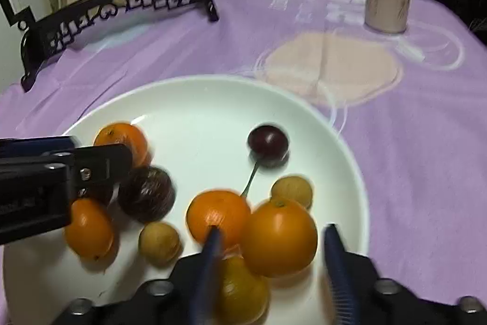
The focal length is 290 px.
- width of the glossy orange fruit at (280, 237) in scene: 31 mm.
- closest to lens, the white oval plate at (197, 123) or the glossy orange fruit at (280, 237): The glossy orange fruit.
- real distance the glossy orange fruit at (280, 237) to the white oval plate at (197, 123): 159 mm.
